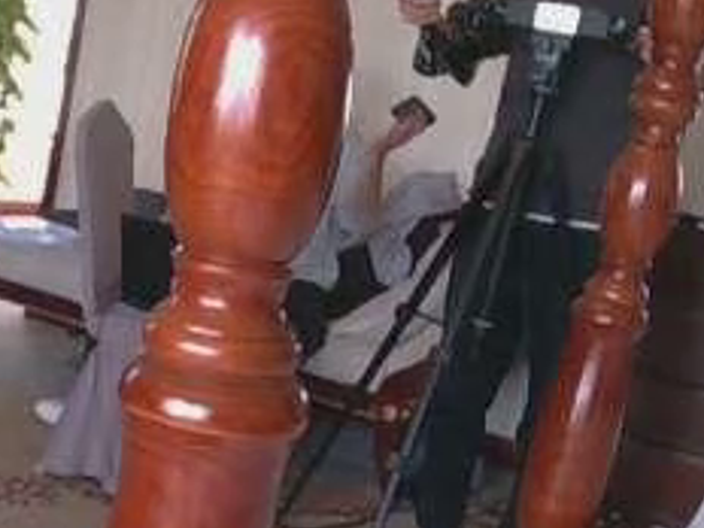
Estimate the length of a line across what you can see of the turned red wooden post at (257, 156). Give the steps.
Physical size ≈ 7.1 cm
Edges: (169, 142), (331, 169)
Apparent size = √((331 - 169)² + (169 - 142)²) = 164 px
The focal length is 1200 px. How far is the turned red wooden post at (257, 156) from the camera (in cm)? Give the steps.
Depth = focal length × physical size / apparent size = 1200 × 7.1 / 164 = 52.0 cm
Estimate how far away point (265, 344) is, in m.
0.545
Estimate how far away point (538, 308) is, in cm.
230.8
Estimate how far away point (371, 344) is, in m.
3.259
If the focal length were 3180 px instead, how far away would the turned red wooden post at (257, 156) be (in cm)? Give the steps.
Depth = focal length × physical size / apparent size = 3180 × 7.1 / 164 = 137.7 cm
